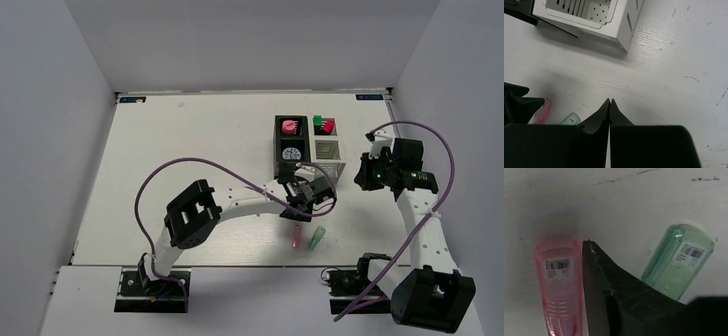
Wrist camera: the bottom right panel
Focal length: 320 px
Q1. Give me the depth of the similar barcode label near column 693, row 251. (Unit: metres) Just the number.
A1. 0.192

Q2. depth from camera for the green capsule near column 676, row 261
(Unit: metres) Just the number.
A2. 0.194

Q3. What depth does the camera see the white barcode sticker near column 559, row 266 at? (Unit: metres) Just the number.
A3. 0.177

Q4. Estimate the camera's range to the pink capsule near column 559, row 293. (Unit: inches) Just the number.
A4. 7.4

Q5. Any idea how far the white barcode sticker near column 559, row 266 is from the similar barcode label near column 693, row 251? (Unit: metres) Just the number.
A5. 0.076

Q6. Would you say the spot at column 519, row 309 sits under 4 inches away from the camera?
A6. No

